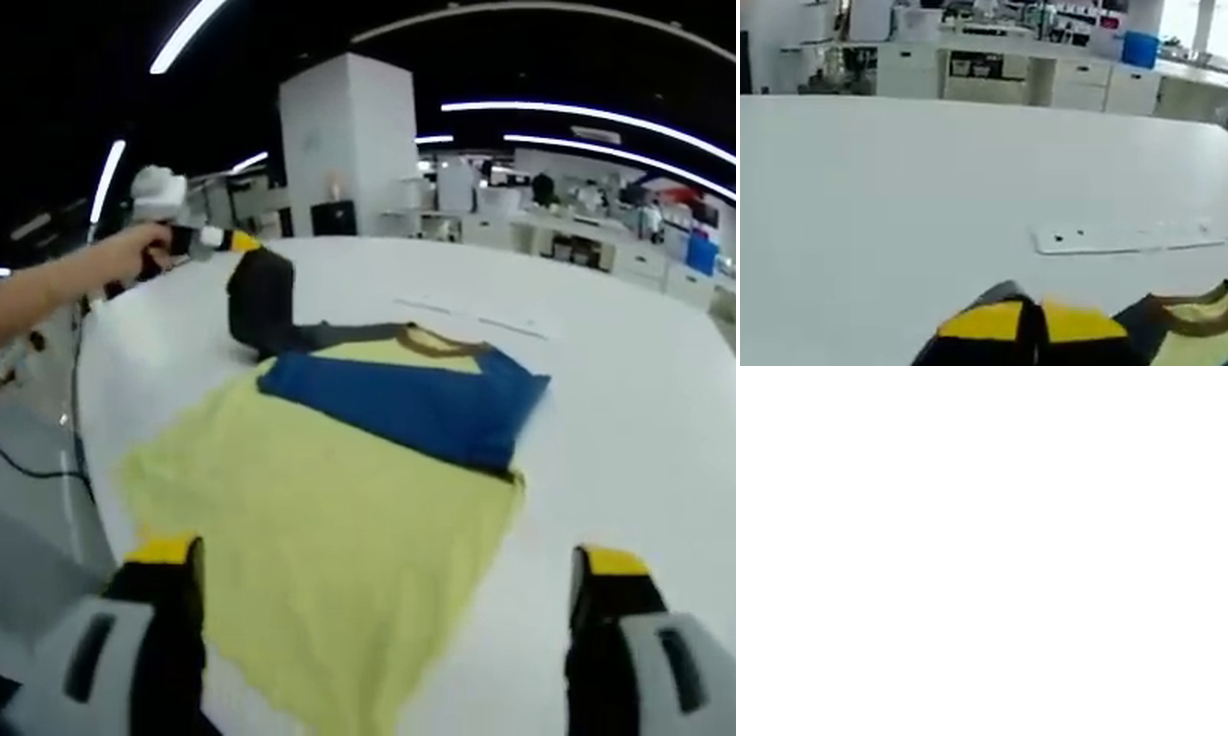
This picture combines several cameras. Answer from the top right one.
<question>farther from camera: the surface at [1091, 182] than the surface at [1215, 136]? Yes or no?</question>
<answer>No</answer>
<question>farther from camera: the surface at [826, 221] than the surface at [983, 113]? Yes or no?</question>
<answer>No</answer>
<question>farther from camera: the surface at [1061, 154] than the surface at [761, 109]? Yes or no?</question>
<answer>No</answer>
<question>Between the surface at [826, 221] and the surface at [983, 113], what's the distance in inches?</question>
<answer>Around 20.9 inches</answer>
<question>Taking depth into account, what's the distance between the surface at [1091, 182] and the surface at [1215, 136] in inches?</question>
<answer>Around 24.4 inches</answer>
